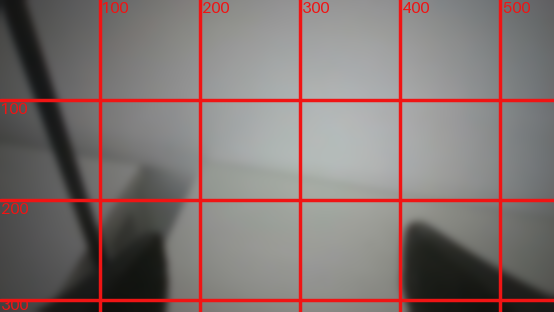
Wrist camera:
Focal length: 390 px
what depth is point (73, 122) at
The depth is 69.1 centimeters.
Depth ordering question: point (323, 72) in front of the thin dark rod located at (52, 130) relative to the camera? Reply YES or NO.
NO
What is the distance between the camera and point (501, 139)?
Maybe 58.7 centimeters.
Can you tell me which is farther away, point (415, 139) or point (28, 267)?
My answer is point (415, 139).
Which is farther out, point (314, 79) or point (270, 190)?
Point (270, 190) is the farther one.
